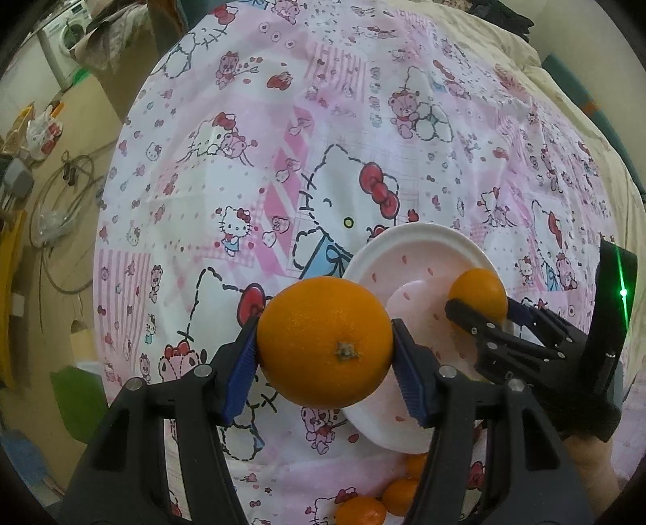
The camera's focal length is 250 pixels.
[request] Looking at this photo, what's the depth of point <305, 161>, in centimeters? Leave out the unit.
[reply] 21.1
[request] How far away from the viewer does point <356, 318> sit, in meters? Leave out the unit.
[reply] 0.096
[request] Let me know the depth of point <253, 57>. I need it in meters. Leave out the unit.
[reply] 0.213
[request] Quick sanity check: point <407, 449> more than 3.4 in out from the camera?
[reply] Yes
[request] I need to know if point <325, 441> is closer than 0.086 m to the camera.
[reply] No
